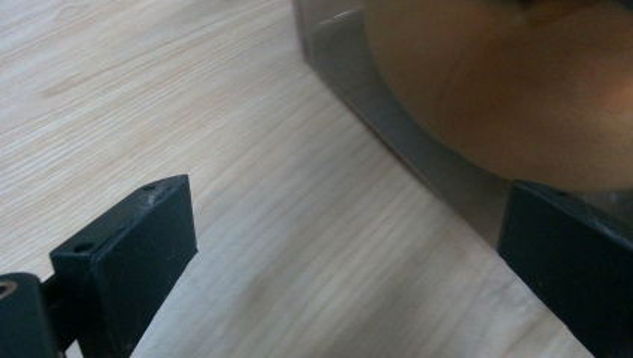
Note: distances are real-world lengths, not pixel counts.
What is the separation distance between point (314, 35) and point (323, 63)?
24 millimetres

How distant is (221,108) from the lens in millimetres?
164

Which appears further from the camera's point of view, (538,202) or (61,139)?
(61,139)

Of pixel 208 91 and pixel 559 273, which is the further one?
pixel 208 91

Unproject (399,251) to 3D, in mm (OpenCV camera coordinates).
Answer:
(33, 29, 131)

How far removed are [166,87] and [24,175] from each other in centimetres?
7.5

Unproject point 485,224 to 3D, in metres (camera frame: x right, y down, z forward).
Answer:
(0.072, 0.019, 0.137)

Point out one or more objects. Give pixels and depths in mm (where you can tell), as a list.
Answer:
- wall (418, 145): 155 mm
- orange ball (524, 90)

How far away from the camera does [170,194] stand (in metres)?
0.077

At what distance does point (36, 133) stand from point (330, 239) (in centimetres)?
15.1

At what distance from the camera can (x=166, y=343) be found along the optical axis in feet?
0.374

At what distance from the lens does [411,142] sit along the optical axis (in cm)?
15.6

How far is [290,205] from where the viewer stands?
0.140 meters

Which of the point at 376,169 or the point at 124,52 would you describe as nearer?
the point at 376,169

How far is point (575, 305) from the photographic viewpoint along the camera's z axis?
0.069 m

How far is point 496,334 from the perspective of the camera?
0.384ft

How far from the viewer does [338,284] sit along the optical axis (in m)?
0.125
